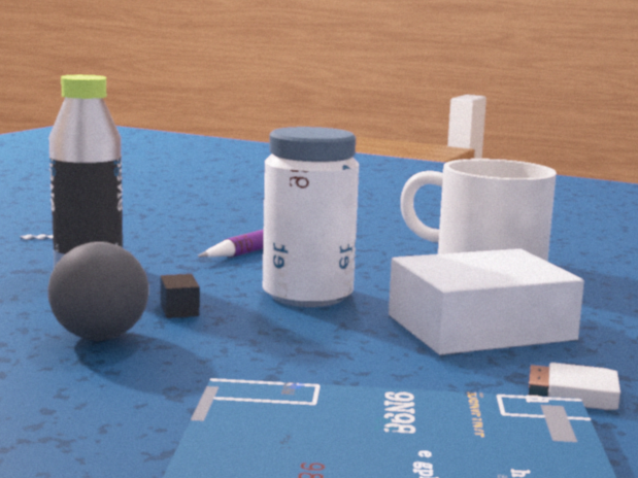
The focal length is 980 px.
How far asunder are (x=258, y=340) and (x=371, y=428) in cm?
14.9

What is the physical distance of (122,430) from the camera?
0.460 metres

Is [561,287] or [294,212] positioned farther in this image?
[294,212]

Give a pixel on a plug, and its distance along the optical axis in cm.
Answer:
(576, 384), 50.1 cm

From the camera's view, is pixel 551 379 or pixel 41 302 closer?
pixel 551 379

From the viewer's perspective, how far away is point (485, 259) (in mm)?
625

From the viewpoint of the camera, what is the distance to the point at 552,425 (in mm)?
454

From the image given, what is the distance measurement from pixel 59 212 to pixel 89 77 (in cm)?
9.6

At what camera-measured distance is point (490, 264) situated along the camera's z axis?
614 millimetres

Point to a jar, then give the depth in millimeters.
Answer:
[310,215], 623 millimeters

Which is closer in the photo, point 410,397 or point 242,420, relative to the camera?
point 242,420

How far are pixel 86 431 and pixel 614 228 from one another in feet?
1.933

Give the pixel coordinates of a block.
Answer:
(179, 296)

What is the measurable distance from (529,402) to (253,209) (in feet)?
1.583

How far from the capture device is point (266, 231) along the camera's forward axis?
2.120ft

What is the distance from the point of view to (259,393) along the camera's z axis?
0.482 m

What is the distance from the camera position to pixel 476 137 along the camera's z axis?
2.884 meters

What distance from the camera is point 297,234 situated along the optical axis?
627 mm

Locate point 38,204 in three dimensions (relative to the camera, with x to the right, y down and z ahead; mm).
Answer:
(-259, -32, 911)

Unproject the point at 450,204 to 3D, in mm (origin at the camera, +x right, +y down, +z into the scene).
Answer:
(98, -26, 721)

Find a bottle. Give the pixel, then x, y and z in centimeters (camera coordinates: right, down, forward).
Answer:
(85, 168), at (-16.1, -4.8, 67.7)
